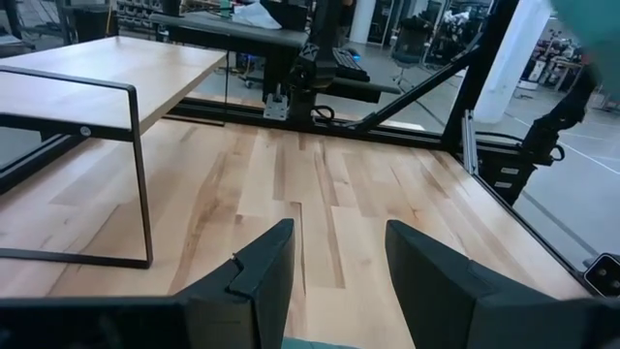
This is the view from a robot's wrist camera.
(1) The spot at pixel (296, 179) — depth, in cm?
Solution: Approx. 52.4 cm.
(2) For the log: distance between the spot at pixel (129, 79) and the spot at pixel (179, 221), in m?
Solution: Approx. 0.178 m.
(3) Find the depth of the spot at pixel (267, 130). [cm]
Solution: Approx. 68.8 cm.
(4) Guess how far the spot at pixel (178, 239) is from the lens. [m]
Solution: Approx. 0.362 m.
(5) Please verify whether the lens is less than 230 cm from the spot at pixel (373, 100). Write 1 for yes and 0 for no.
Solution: 1
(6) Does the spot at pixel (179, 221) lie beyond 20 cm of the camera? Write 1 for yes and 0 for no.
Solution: 1
